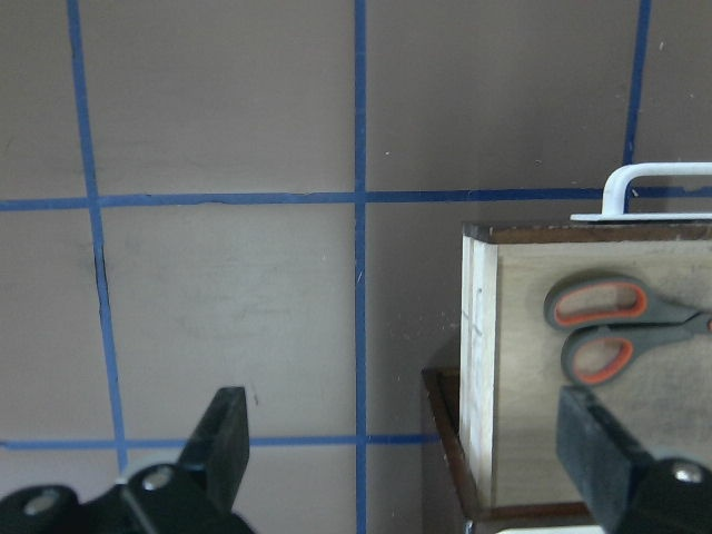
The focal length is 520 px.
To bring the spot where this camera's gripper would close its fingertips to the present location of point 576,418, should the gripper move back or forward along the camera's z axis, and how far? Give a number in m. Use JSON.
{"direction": "back", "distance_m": 0.031}

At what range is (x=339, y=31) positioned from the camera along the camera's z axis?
0.436 m

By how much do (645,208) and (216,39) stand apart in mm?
405

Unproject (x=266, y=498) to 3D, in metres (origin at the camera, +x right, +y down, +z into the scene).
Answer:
(-0.099, 0.236, 0.524)

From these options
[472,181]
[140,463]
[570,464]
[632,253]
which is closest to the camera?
[570,464]

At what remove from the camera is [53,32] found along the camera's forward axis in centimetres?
43.2

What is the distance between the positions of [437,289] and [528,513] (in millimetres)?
226

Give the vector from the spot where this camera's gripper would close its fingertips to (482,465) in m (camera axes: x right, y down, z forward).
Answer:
(0.063, 0.088, 0.170)

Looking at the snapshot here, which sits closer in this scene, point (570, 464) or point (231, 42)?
point (570, 464)

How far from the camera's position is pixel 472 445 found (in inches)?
13.48

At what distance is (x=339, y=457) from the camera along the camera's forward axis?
1.696 feet

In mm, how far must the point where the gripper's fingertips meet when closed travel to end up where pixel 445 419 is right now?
258

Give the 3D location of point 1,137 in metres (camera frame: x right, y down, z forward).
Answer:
(-0.315, -0.111, 0.449)

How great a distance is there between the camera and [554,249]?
0.301m

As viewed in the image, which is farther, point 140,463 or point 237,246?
point 140,463

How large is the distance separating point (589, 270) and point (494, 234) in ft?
0.366

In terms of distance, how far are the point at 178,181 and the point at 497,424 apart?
33.2cm

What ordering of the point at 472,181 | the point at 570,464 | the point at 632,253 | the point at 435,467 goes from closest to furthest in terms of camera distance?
the point at 570,464 < the point at 632,253 < the point at 435,467 < the point at 472,181

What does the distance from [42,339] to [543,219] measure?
1.567 feet

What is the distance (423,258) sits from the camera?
1.566 feet

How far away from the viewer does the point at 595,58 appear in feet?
1.457

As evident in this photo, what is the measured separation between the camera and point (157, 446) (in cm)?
51.1

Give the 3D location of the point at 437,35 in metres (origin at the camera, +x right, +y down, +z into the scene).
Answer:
(0.061, -0.195, 0.438)

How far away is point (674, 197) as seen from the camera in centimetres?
47.0

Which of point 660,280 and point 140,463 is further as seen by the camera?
point 140,463

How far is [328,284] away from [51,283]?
0.254 meters

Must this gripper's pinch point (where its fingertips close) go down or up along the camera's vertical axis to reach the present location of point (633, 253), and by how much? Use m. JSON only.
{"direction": "up", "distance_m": 0.047}
